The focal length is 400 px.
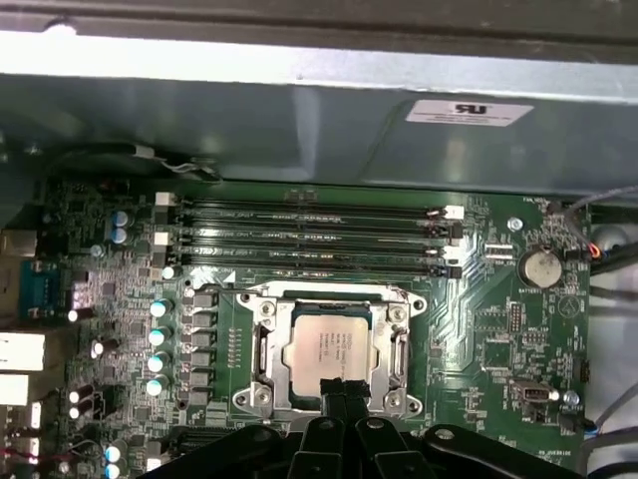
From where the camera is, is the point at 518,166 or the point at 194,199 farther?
the point at 194,199

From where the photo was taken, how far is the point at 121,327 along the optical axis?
21.3cm

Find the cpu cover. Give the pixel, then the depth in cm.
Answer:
[329, 295], 21.3 cm

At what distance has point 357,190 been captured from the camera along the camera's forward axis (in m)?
0.215

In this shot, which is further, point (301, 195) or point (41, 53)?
point (301, 195)

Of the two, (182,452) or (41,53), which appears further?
(182,452)

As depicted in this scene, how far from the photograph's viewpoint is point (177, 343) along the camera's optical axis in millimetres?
213

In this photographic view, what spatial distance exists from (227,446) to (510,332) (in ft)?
0.566

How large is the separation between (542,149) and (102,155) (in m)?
0.170

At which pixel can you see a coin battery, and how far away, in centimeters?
(540,265), 21.1 centimeters

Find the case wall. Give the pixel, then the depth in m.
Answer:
[300, 111], 0.112 m

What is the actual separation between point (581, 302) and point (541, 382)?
0.050 m

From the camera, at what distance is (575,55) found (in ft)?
0.223

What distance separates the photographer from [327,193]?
0.215 m

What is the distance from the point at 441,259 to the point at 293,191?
87mm

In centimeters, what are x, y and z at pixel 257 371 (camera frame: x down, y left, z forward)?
(6.8, 3.3, 21.0)

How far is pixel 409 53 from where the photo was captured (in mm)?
67

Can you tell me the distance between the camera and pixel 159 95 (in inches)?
4.23

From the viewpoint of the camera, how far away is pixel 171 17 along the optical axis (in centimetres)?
6.6

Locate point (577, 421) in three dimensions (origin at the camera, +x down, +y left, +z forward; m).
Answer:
(0.093, -0.136, 0.205)
